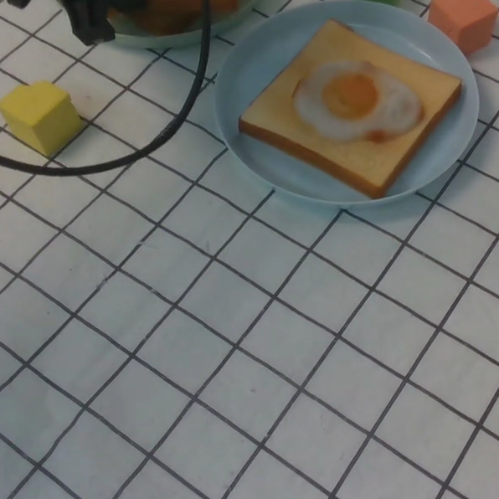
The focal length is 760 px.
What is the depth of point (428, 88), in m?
0.540
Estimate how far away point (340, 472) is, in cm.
42.6
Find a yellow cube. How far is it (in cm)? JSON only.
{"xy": [43, 120], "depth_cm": 51.9}
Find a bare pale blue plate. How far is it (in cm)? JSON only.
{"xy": [389, 25], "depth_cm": 58.9}
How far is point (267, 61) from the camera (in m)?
0.581
